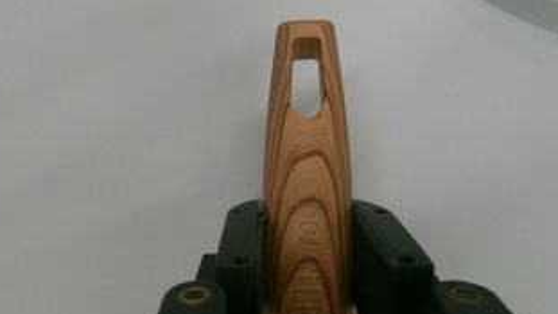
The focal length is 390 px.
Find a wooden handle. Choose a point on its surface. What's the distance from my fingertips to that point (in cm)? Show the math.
Where the fingertips would meet: at (298, 237), depth: about 11.4 cm
Wooden handle: at (307, 203), depth: about 9.1 cm
Forward = object depth - fingertip depth = 9.1 - 11.4 = -2.3 cm
Right of the fingertips: about 0.0 cm
Down from the fingertips: about -0.9 cm
Distance = sqrt(forward^2 + right^2 + down^2) = sqrt((-2.3)^2 + 0.0^2 + (-0.9)^2) = 2.5 cm
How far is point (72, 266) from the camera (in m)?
0.120
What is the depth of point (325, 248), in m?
0.090
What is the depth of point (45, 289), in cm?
11.9
